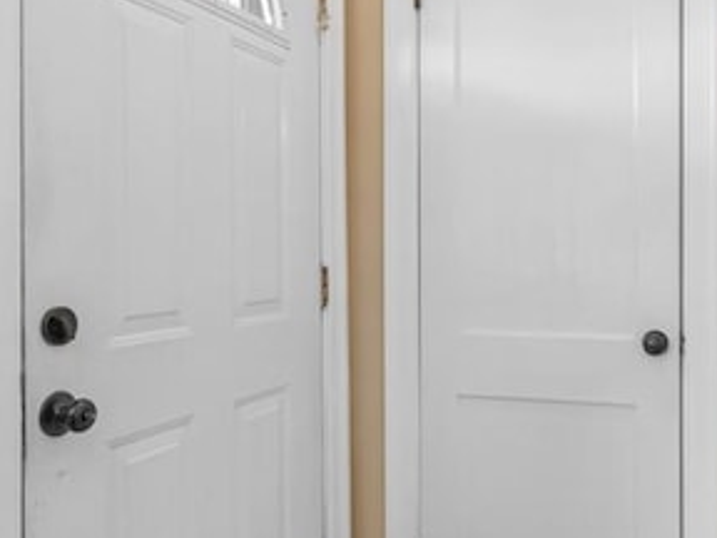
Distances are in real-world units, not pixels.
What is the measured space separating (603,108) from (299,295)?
98 centimetres

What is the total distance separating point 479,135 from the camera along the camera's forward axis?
211cm

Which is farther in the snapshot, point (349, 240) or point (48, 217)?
point (349, 240)

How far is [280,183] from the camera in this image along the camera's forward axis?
78.6 inches

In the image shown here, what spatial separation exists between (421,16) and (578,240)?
817mm

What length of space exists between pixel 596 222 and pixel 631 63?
0.45 m

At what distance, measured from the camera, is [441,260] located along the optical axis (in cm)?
217

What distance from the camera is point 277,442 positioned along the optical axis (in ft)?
6.54

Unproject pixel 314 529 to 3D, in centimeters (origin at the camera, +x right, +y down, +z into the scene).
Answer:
(-11, 73, 213)

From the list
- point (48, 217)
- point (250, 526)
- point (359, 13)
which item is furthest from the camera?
point (359, 13)

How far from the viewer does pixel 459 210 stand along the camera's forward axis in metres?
2.14

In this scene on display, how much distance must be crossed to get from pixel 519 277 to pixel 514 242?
0.33 ft

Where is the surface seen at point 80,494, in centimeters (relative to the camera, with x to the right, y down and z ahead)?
(-48, 40, 143)

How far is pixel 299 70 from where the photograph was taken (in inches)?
81.4

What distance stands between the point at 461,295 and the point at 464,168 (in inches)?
14.7

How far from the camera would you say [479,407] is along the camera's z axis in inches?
84.0

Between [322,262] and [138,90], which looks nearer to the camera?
[138,90]

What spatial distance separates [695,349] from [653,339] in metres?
0.11

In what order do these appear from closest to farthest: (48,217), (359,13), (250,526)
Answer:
(48,217) < (250,526) < (359,13)

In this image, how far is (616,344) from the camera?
1939mm

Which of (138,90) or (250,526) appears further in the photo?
(250,526)

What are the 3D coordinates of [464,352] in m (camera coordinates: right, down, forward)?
(0.32, 0.25, 2.15)

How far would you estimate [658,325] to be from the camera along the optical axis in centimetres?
189
